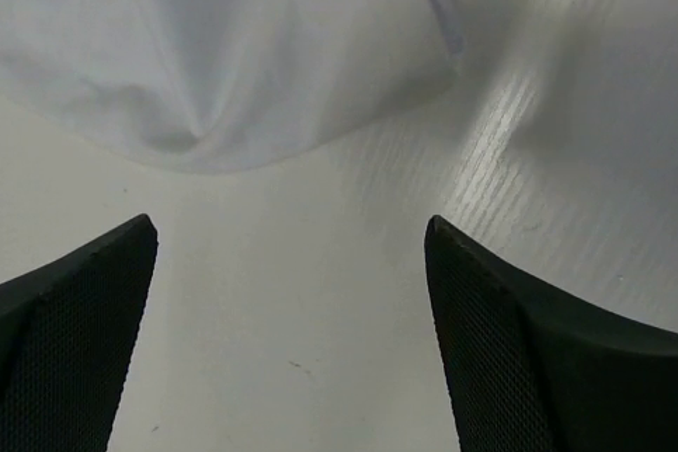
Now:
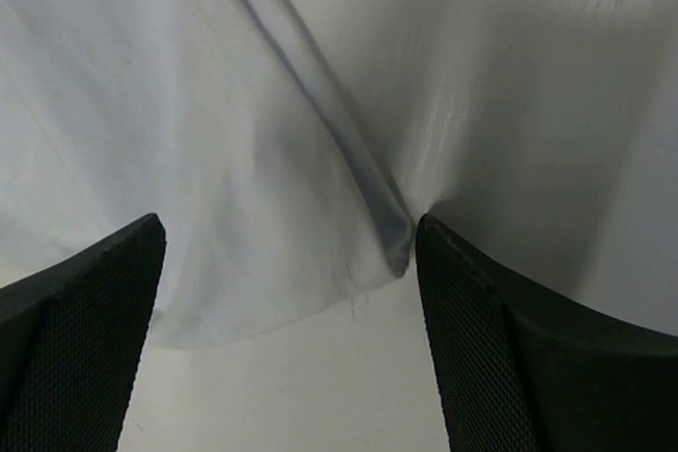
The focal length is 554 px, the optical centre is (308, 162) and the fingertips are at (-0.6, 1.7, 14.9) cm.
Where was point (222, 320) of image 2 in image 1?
[264, 142]
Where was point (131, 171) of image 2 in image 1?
out of view
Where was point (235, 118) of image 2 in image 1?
out of view
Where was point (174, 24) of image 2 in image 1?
out of view
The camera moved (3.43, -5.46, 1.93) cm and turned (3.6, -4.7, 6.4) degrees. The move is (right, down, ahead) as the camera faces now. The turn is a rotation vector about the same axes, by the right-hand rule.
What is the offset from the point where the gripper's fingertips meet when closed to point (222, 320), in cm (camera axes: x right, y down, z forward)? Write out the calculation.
Same point in image 1: (264, 142)
Lens distortion: small
With the camera's turn undone = (264, 142) rotated by (-3.6, 4.7, -6.4) degrees = (309, 179)
Parallax in y = 179 - 320 = -141 px
Pixels from centre = 179 - 162 = 17 px
Depth = (focal length * move down - pixels from centre * move ahead) / parallax = (554 * (-5.46) - 17 * 1.93) / (-141) = (-3024.84 - 32.81) / (-141) = -3057.65 / (-141) = 21.7 cm
Right of the camera = (x - centre x) * depth / focal length = (222 - 308) * 21.7 / 554 = -3.4 cm
Down from the camera = (y - centre y) * depth / focal length = (320 - 162) * 21.7 / 554 = 6.2 cm
Offset = (right, down, depth) - fingertips = (-3.4, 6.2, 21.7) - (-0.6, 1.7, 14.9) = (-2.8, 4.5, 6.8) cm
Would the fingertips close on that exact spot? no
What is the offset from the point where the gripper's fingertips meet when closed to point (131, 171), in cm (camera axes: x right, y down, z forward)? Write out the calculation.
Same point in image 1: out of view, so can't triangulate
Depth ≈ 21.6 cm
Right of the camera = (x - centre x) * depth / focal length = (131 - 308) * 21.6 / 554 = -6.9 cm
Down from the camera = (y - centre y) * depth / focal length = (171 - 162) * 21.6 / 554 = 0.4 cm
Offset = (right, down, depth) - fingertips = (-6.9, 0.4, 21.6) - (-0.6, 1.7, 14.9) = (-6.3, -1.3, 6.7) cm
Would the fingertips close on that exact spot? no
